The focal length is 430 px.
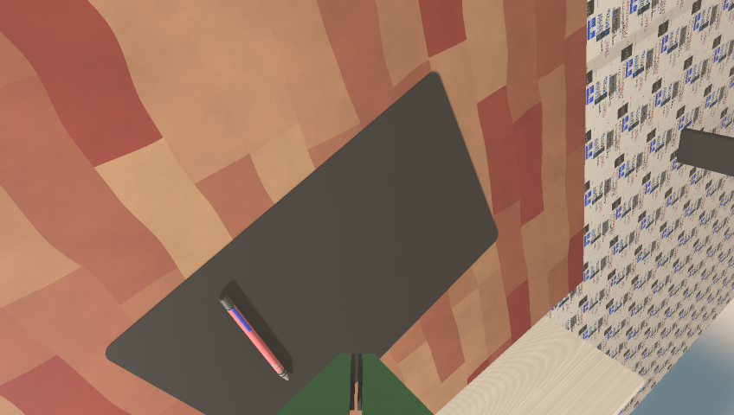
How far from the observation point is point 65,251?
28.8cm

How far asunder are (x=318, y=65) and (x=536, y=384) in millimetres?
743

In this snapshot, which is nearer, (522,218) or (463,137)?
(463,137)

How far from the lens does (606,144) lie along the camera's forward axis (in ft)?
7.16

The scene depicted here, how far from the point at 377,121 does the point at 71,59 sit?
0.744 ft

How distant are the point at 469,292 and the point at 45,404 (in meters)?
0.45

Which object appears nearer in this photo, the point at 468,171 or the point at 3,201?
the point at 3,201

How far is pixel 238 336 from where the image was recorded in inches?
15.32

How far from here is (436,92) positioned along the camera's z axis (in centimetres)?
41.3

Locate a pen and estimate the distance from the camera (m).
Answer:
(253, 335), 0.388 m

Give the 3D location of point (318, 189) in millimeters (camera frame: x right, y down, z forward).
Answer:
(-43, -16, 379)

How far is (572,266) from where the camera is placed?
0.70m

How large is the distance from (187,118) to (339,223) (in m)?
0.16

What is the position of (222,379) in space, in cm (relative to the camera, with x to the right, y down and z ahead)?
(-13.2, 15.8, 39.7)

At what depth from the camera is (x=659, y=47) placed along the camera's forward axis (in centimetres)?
212.4

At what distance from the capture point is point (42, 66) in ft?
0.81

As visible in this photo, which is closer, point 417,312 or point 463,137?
point 463,137

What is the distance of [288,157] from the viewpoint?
0.35m
